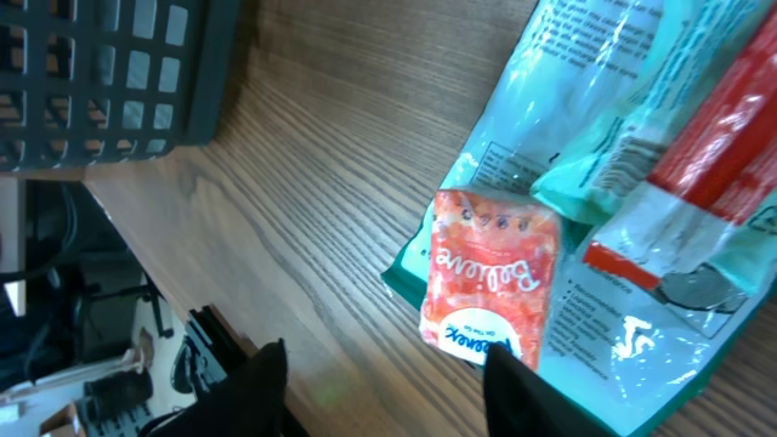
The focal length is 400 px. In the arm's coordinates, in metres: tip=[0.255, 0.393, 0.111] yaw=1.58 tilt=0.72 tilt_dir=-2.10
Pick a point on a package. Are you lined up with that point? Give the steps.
Package: pixel (708, 186)
Where the gripper would land if lowered straight down: (509, 288)
Error right in the picture ≈ 0.060 m
Error up in the picture ≈ 0.042 m
Picture right, in the arm's axes = (cos(yaw), sin(yaw)) = (cos(1.58), sin(1.58)) = (-0.009, 1.000)
Picture up, in the arm's axes = (-sin(yaw), cos(yaw)) = (-1.000, -0.009)
Move = error right × picture right + error up × picture up = 0.060 × (-0.009, 1.000) + 0.042 × (-1.000, -0.009) = (-0.043, 0.060) m
Target = tip + move = (0.255, 0.393) + (-0.043, 0.060) = (0.212, 0.453) m
Distance to move = √((-0.043)² + 0.060²) = 0.074 m
Lined up (within 0.02 m)? 0.074 ≥ 0.02, so no
